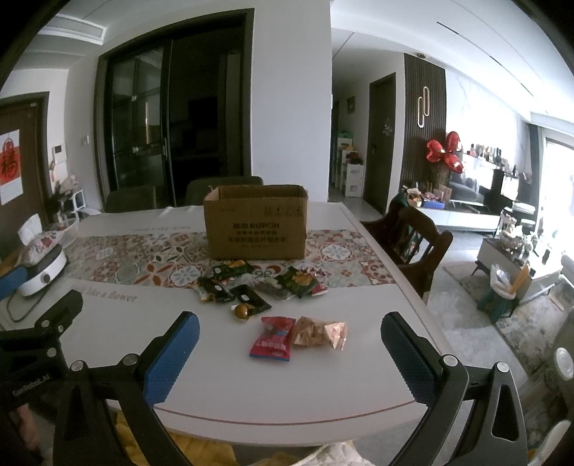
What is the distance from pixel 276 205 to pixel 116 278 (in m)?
0.45

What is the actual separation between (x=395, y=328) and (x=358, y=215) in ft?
10.04

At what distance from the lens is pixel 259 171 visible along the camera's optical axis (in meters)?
1.59

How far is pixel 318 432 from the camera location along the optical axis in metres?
0.19

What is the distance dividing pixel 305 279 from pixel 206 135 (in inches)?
66.37

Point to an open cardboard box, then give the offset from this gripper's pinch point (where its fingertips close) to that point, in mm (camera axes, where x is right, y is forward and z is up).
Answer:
[257,225], offset (-74, 347, 83)

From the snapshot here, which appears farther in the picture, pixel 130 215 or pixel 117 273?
pixel 130 215

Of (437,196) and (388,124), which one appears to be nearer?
(437,196)

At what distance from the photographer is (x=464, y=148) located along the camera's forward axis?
2.12 meters

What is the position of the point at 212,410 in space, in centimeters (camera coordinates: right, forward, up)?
(-9.6, 20.4, -20.1)

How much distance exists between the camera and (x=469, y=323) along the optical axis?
1.14 m

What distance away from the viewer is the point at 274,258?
521mm

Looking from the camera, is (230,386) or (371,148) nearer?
(230,386)

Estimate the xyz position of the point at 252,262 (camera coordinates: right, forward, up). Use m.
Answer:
(-0.089, 0.516, -0.036)

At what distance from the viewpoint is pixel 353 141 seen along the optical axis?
3.83m

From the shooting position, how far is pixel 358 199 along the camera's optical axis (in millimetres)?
3661

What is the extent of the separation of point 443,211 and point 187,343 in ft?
9.43

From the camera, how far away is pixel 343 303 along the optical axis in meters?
0.39
